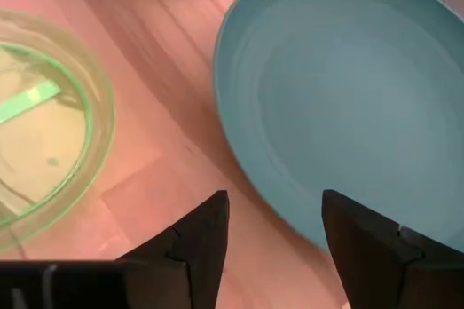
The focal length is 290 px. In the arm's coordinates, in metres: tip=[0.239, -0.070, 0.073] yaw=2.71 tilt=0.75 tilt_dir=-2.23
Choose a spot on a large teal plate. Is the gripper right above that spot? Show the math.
Large teal plate: pixel (370, 110)
Going straight down, the gripper lands at: (241, 226)
Gap right in the image ≈ 0.113 m
Gap up in the image ≈ 0.101 m
Image right, in the arm's axes = (cos(yaw), sin(yaw)) = (cos(2.71), sin(2.71)) = (-0.908, 0.418)
Image up, in the arm's axes = (-sin(yaw), cos(yaw)) = (-0.418, -0.908)
Move = gap right × image right + gap up × image up = 0.113 × (-0.908, 0.418) + 0.101 × (-0.418, -0.908) = (-0.145, -0.044) m
Goal = tip + move = (0.239, -0.070) + (-0.145, -0.044) = (0.094, -0.114) m
Distance to move = √((-0.145)² + (-0.044)²) = 0.152 m
Lined up (within 0.02 m)? 0.152 ≥ 0.02, so no
